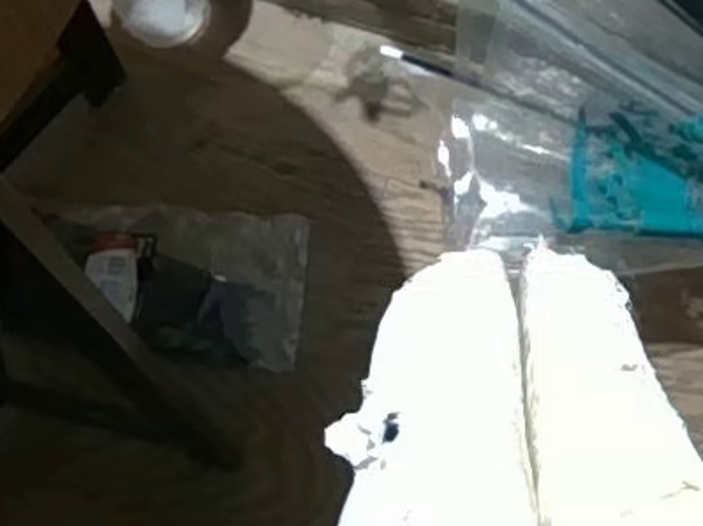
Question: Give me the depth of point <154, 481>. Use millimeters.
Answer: It's roughly 673 mm from the lens.

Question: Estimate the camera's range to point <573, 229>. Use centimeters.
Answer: The camera is 57.8 cm from point <573, 229>.

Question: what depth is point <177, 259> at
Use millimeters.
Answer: Looks like 727 mm.

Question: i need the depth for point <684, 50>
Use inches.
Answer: The camera is 20.8 in from point <684, 50>.

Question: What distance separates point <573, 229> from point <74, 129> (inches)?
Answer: About 14.9 in, straight-line.

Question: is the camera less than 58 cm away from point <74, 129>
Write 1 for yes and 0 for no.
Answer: 0

